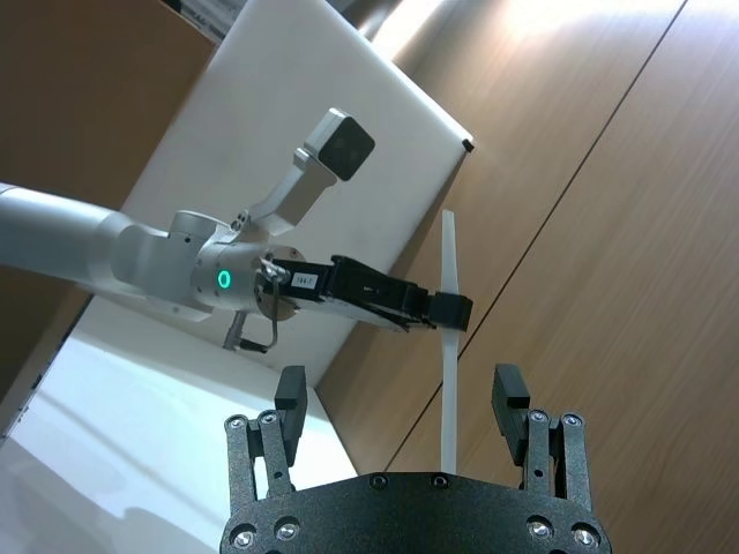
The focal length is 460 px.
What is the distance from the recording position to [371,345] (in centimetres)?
91.1

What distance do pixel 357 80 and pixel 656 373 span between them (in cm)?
68.8

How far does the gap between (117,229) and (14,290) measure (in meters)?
0.369

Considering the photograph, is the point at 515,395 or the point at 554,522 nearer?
the point at 554,522

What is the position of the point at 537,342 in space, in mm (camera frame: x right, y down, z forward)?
(224, 88, 611)

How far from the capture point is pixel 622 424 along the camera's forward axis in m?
0.480

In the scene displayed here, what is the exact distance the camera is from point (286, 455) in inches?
5.80

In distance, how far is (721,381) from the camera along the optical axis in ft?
1.395

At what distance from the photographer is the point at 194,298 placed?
0.366 meters

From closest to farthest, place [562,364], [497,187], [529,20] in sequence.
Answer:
[562,364], [497,187], [529,20]

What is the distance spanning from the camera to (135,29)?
2.232 ft

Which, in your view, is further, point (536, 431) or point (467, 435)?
point (467, 435)

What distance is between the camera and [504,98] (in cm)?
92.7

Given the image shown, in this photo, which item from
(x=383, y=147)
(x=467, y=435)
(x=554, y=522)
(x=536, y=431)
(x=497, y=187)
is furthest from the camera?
(x=383, y=147)

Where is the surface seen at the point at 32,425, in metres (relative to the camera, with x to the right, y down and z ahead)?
(-0.359, 0.157, 0.476)

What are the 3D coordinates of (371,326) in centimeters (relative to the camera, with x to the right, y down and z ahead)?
(-0.1, 10.0, 93.7)

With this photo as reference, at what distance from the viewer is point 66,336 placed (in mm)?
645

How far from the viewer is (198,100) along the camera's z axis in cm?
76.6

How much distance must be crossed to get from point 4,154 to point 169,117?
237mm

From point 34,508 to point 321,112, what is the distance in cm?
71.0

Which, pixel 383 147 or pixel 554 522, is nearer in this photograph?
pixel 554 522

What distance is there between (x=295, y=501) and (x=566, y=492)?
7.6 cm

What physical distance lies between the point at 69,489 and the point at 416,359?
51.5 cm
